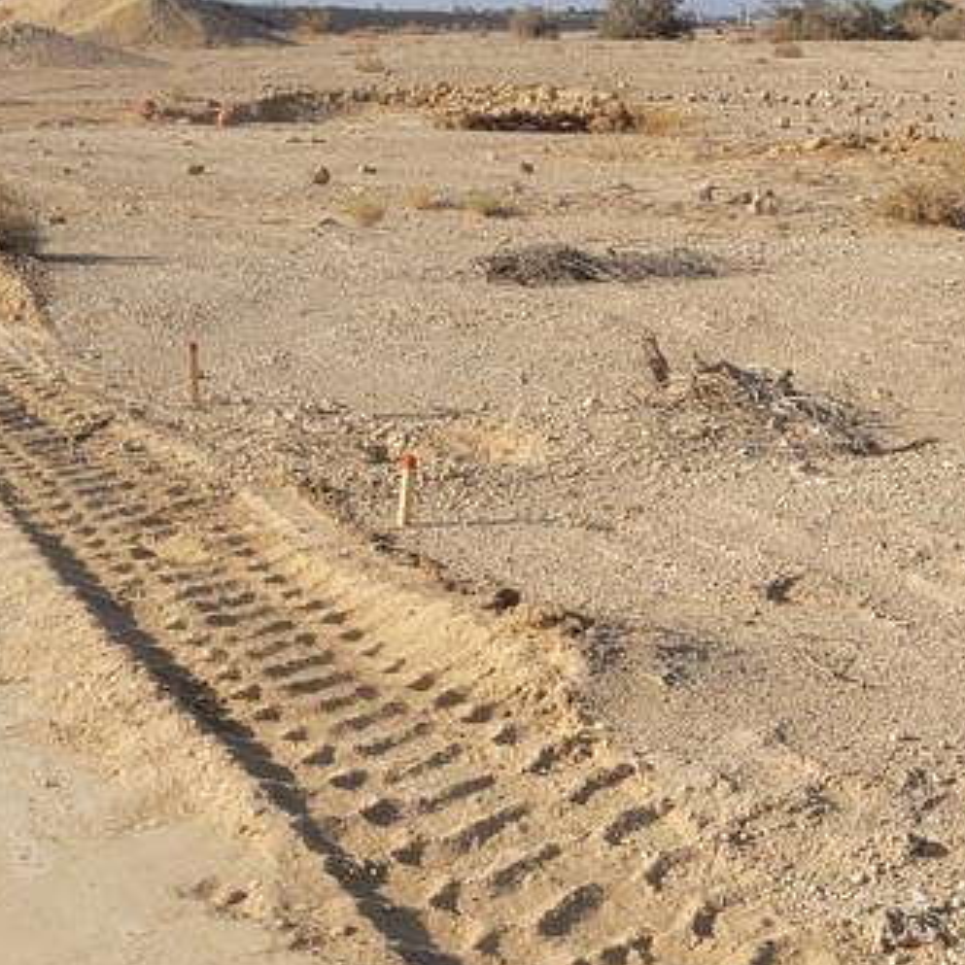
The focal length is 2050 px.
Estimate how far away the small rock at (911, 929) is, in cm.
543.8
